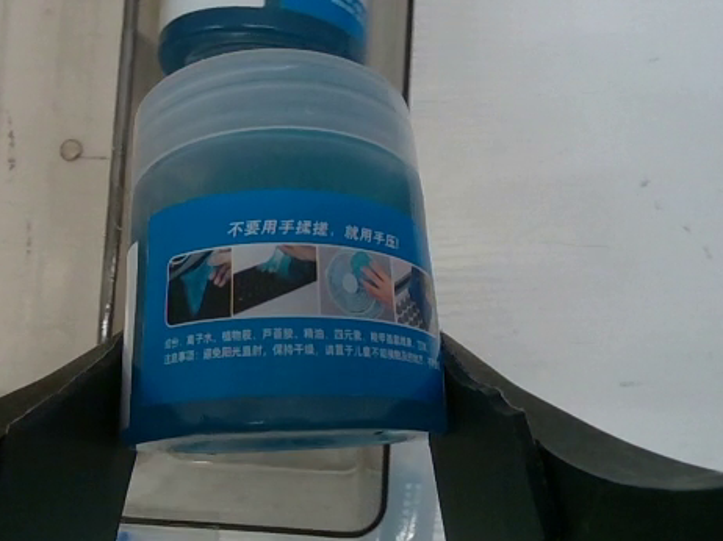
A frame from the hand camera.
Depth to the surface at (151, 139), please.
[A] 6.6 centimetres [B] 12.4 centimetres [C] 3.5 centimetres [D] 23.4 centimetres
[B] 12.4 centimetres
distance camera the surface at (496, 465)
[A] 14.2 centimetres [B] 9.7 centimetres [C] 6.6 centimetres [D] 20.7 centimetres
[B] 9.7 centimetres
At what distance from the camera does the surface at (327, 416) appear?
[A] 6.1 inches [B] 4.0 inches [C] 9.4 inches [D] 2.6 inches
[B] 4.0 inches
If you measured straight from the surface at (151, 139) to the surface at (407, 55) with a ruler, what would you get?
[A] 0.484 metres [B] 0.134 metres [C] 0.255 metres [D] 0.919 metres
[B] 0.134 metres
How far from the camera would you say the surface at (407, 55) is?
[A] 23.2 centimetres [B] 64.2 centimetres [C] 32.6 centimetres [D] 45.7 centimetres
[A] 23.2 centimetres
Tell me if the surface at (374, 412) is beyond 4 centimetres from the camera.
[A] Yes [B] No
[A] Yes
